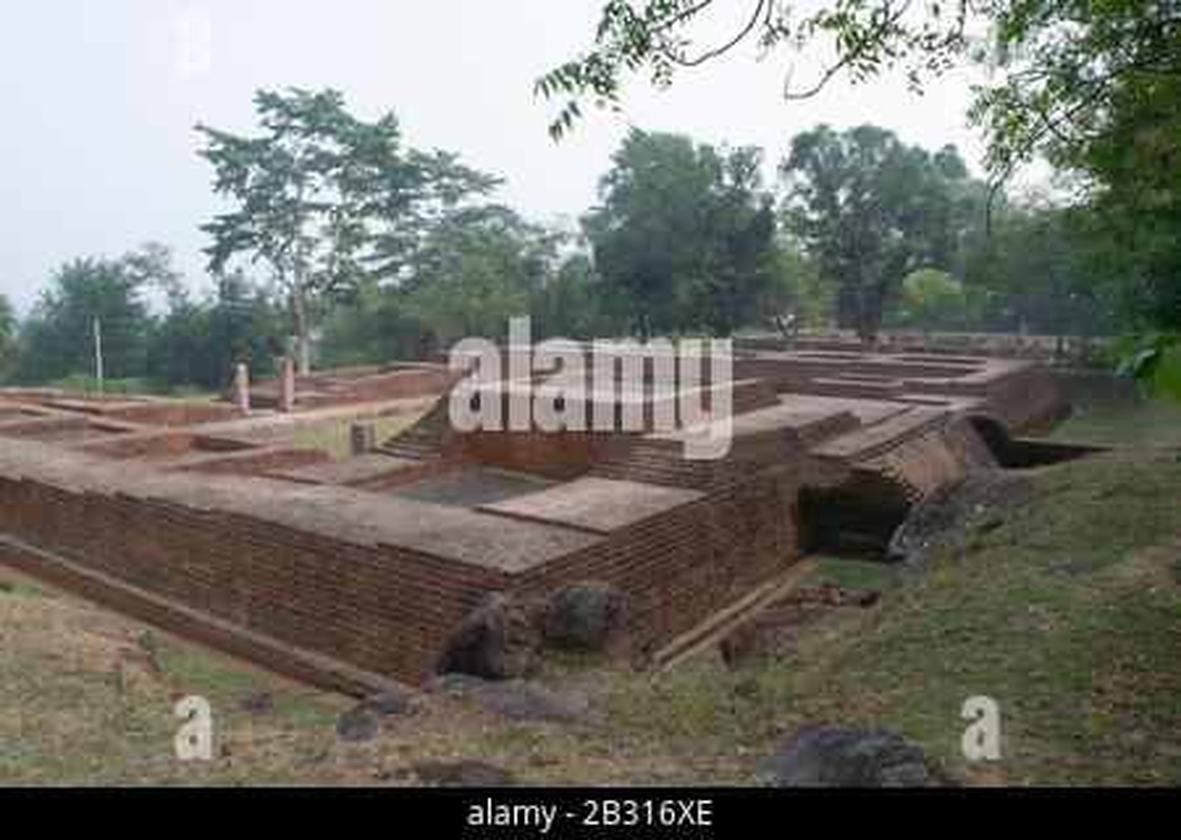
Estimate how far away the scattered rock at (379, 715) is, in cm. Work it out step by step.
Edges: (338, 735), (409, 693)
Actual size ≈ 34.0 cm
Size in the image = √((409 - 338)² + (735 - 693)²) = 82 px
Focal length ≈ 930 px
Distance from the camera = focal length · actual size / size in the image = 930 · 34.0 / 82 = 385.6 cm
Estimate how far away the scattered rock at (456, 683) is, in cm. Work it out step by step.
Edges: (425, 684), (488, 683)
Actual size ≈ 29.2 cm
Size in the image = √((488 - 425)² + (684 - 683)²) = 63 px
Distance from the camera = focal length · actual size / size in the image = 930 · 29.2 / 63 = 431.0 cm
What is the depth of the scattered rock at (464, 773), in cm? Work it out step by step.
Edges: (413, 773), (512, 773)
Actual size ≈ 30.7 cm
Size in the image = 512 - 413 = 99 px
Distance from the camera = focal length · actual size / size in the image = 930 · 30.7 / 99 = 288.4 cm
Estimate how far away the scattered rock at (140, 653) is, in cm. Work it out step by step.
Edges: (150, 629), (150, 674)
Actual size ≈ 29.1 cm
Size in the image = 674 - 629 = 45 px
Distance from the camera = focal length · actual size / size in the image = 930 · 29.1 / 45 = 601.4 cm
